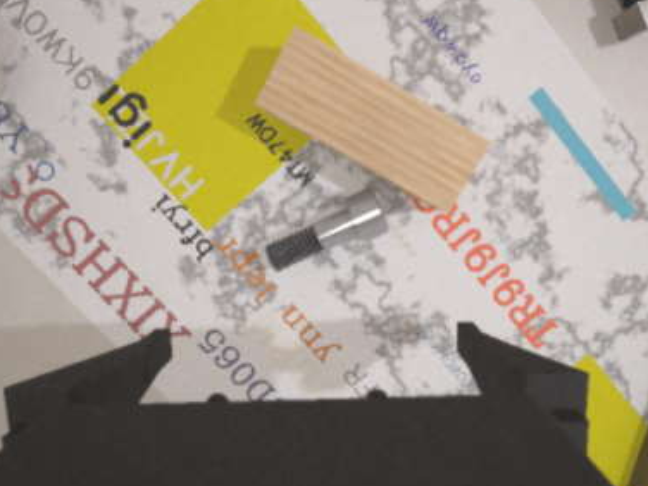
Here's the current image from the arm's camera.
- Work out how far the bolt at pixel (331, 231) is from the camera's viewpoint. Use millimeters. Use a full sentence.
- The camera is separated from the bolt at pixel (331, 231) by 160 millimeters.
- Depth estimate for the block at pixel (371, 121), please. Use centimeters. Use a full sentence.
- The depth of the block at pixel (371, 121) is 14.3 centimeters.
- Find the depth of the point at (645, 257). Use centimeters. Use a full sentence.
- The point at (645, 257) has a depth from the camera of 17.0 centimeters.
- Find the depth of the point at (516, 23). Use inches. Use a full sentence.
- The estimated depth of the point at (516, 23) from the camera is 6.3 inches.
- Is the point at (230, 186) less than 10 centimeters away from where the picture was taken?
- No.
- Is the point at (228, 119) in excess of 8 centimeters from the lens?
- Yes.
